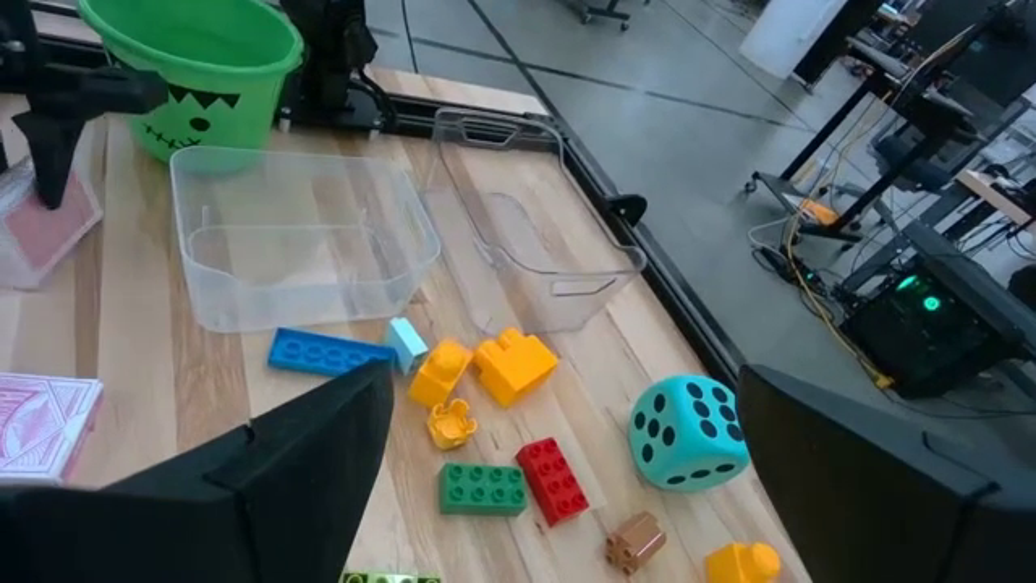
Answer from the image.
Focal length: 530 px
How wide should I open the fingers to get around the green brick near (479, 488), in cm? 3.5 cm
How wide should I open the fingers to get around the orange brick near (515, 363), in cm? 6.9 cm
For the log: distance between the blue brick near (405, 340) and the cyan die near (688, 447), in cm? 25.7 cm
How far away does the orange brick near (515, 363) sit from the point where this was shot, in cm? 48.2 cm
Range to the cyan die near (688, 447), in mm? 445 mm
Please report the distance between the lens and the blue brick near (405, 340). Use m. 0.449 m
